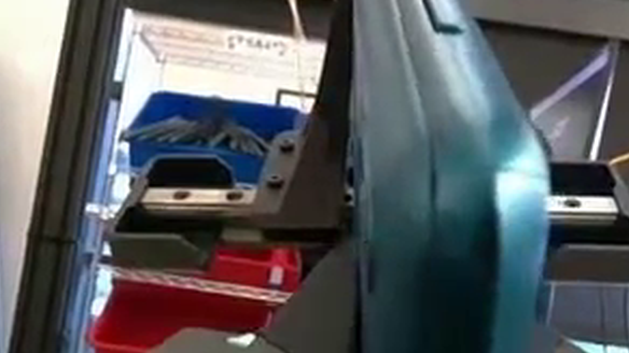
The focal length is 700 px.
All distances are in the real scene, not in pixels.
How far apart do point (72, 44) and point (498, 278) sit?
62.2 centimetres

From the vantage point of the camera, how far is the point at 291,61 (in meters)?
3.06

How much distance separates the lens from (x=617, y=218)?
0.773ft

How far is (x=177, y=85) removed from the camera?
3086 mm

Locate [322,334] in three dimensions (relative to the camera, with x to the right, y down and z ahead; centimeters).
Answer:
(0.1, 1.7, 7.7)

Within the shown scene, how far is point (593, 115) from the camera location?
97.6 centimetres

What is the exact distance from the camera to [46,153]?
2.006ft

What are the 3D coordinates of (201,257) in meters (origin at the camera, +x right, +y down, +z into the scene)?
(-0.040, 0.029, 0.251)

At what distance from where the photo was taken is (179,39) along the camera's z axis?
10.122ft

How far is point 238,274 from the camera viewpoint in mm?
2501

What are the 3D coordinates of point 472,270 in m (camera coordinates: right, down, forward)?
(0.013, 0.008, 0.056)

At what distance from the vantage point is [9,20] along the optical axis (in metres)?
3.10

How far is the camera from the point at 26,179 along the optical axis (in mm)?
3072
